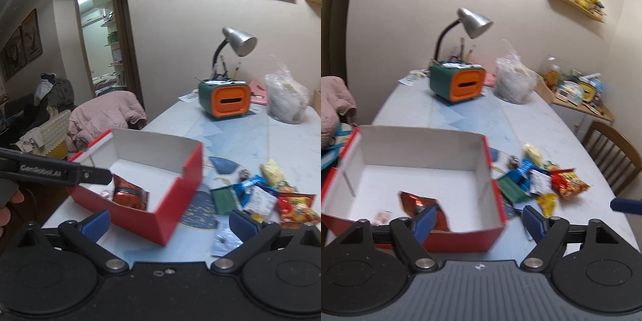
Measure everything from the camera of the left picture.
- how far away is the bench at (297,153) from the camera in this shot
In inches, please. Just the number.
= 18.7
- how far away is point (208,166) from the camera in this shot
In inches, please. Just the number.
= 19.3
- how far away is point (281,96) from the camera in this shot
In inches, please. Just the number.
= 23.8
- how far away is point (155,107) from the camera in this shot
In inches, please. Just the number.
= 57.0
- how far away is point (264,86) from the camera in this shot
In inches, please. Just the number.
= 36.9
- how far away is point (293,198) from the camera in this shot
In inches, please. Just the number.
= 11.3
